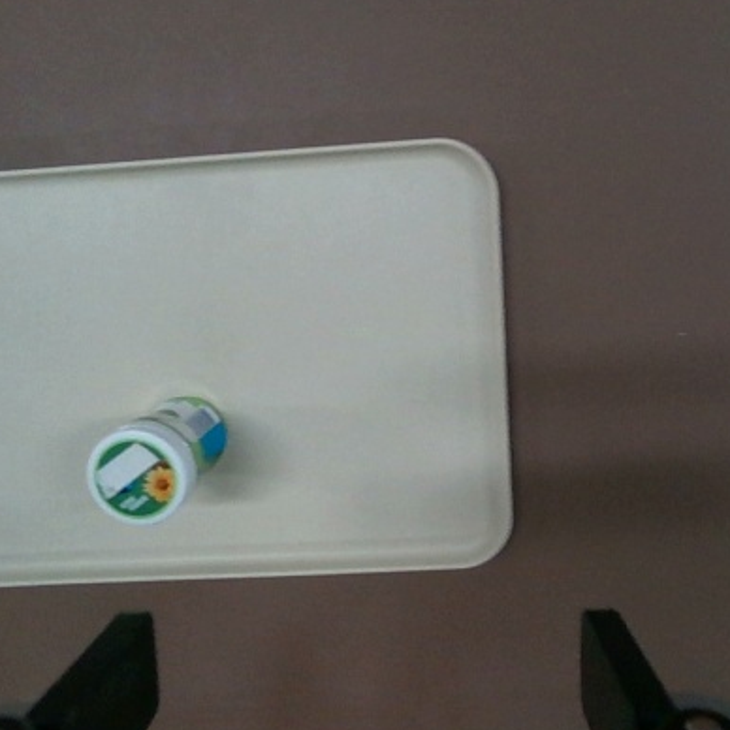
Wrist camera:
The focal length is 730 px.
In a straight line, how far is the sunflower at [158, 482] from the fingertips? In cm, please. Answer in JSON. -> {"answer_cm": 26.1}
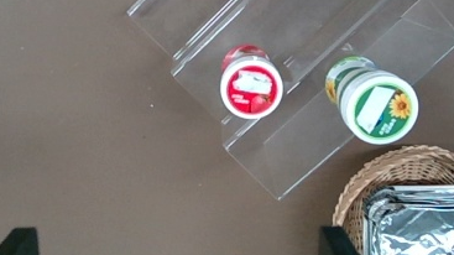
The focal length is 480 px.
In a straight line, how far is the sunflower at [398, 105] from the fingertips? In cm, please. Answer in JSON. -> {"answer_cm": 25.3}
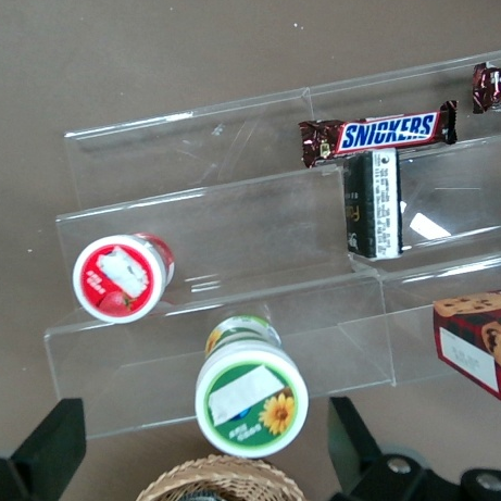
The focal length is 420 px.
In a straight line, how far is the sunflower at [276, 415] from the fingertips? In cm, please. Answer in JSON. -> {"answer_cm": 5.9}
